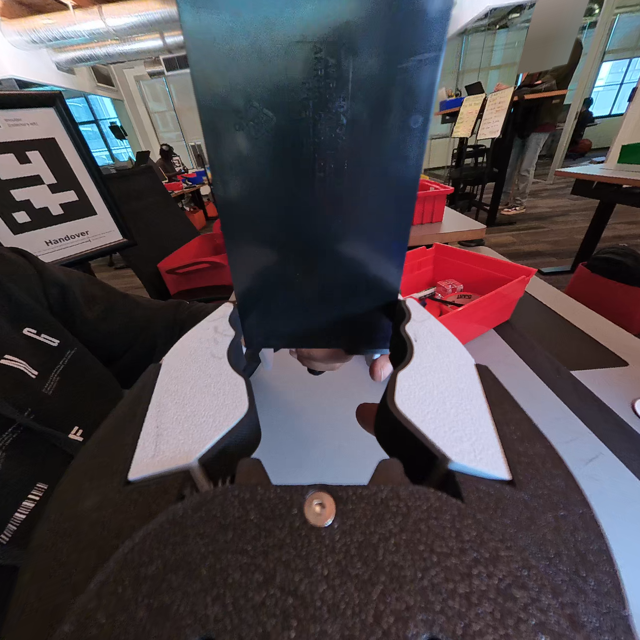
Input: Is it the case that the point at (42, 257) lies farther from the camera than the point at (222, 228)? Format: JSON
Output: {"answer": true}
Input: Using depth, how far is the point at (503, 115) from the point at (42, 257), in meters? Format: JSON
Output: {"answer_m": 2.940}
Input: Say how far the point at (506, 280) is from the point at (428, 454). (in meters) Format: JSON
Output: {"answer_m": 0.550}
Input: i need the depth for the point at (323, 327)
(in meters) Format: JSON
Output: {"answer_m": 0.126}
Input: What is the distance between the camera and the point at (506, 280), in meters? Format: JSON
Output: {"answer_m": 0.497}
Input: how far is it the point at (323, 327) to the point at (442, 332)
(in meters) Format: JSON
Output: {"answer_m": 0.051}
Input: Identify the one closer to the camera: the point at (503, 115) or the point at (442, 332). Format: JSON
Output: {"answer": "point at (442, 332)"}
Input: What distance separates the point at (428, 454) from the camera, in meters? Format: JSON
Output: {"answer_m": 0.062}
